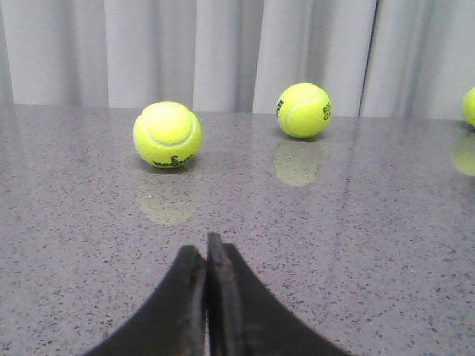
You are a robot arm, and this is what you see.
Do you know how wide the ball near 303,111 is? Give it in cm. Around 6.4 cm across.
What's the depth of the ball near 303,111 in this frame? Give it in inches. 19.4 in or so.
